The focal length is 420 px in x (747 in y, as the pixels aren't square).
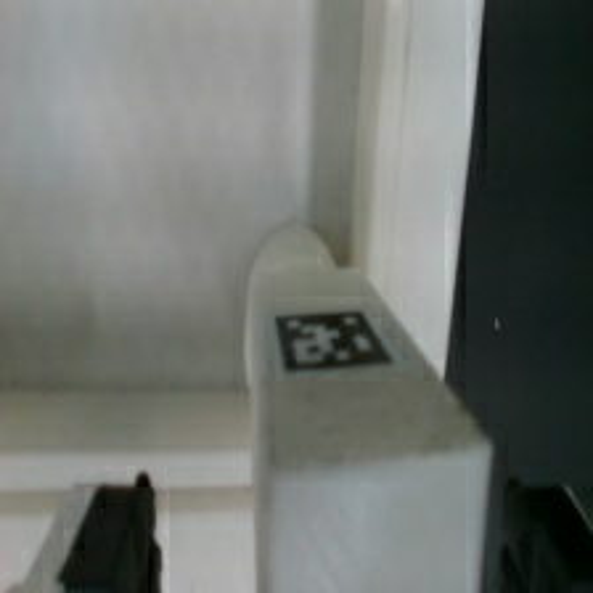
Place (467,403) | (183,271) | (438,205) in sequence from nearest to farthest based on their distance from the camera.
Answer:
(438,205), (183,271), (467,403)

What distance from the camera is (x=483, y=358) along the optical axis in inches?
6.52

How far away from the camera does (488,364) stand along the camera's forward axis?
16.6cm

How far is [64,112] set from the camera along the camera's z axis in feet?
0.432

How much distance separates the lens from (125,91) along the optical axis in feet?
0.436

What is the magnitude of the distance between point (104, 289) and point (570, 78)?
0.556 ft

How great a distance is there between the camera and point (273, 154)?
0.464 feet

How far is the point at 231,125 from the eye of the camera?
0.454 ft

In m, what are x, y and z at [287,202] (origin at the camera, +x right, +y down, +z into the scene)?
(-0.005, -0.017, 0.145)

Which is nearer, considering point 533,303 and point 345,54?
point 345,54

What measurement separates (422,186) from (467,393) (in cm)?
6.9

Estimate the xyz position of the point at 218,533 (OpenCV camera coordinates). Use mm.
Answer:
(-26, 43, 132)

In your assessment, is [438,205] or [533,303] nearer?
[438,205]

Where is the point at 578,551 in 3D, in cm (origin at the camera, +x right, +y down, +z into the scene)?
(4.8, 2.6, 7.3)

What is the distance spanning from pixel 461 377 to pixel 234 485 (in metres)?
0.093

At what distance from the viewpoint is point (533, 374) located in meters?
0.170

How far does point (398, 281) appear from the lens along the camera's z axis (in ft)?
0.411

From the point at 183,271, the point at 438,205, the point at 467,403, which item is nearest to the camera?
the point at 438,205

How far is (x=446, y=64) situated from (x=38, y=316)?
13.7 cm

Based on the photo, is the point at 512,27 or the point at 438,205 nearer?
the point at 438,205

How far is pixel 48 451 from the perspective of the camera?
125 mm

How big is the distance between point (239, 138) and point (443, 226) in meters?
0.067

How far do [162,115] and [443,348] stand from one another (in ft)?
0.323
